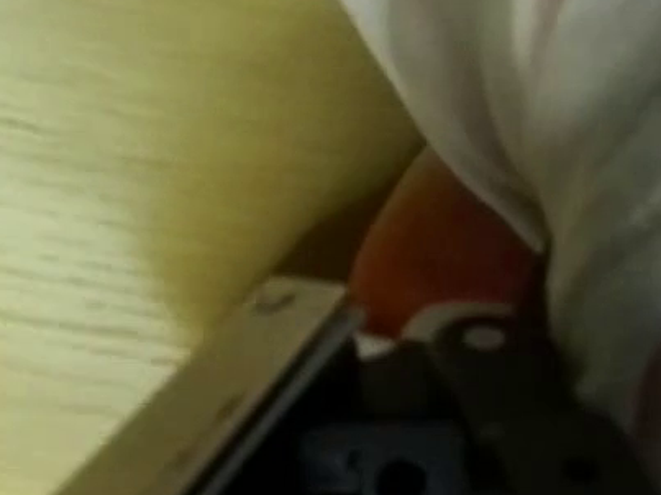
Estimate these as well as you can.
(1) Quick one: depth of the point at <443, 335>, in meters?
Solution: Approximately 0.125 m.
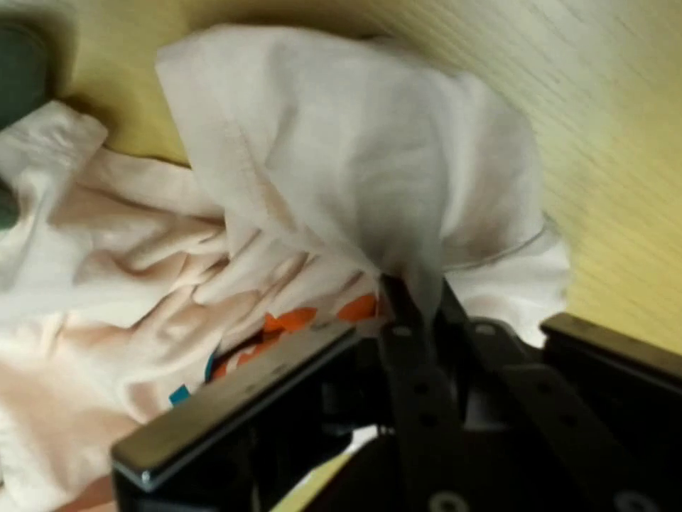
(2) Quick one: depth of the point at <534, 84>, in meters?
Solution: Approximately 0.199 m.
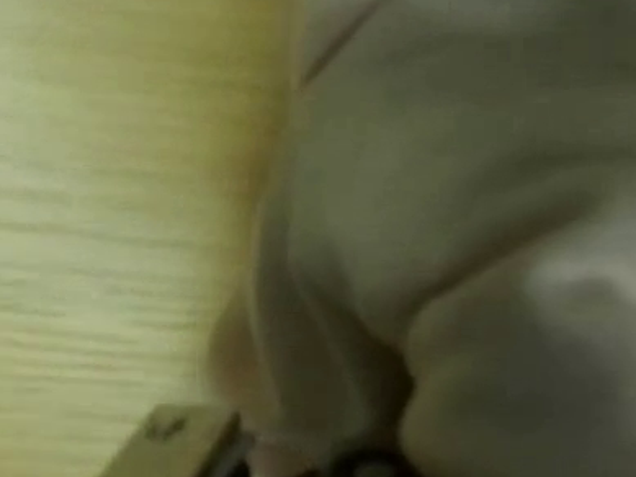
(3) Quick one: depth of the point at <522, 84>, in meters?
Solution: Approximately 0.139 m.
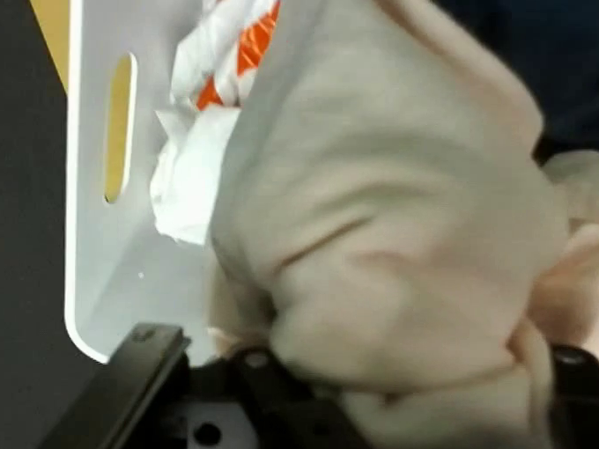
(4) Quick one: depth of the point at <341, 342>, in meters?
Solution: Approximately 0.119 m.
